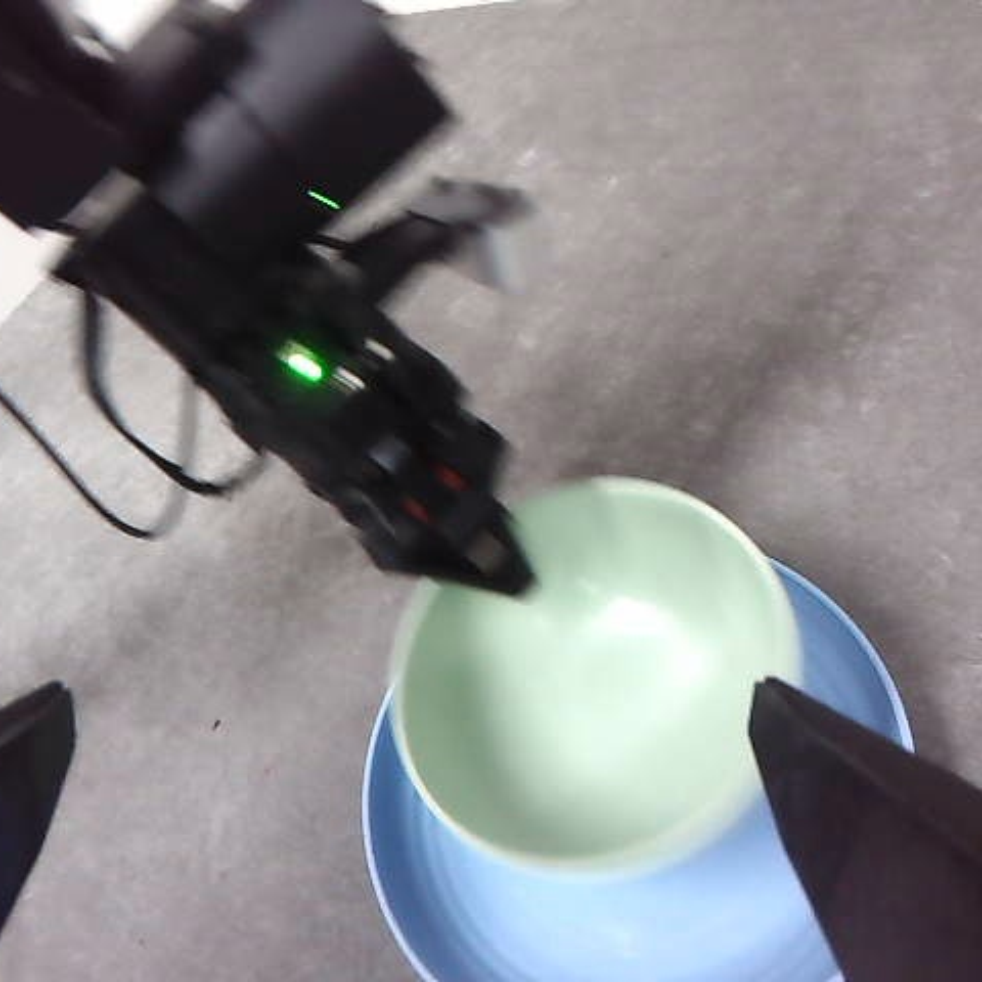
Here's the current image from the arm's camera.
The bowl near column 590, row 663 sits 23 centimeters from the gripper's fingertips.
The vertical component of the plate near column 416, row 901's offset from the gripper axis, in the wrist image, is 20 centimeters down.
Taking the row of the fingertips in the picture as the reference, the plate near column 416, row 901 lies below it.
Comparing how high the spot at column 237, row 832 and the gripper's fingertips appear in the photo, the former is lower.
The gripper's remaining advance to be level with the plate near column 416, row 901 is 16 centimeters.
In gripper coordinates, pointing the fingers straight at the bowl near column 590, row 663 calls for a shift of 7 centimeters right and 11 centimeters down.
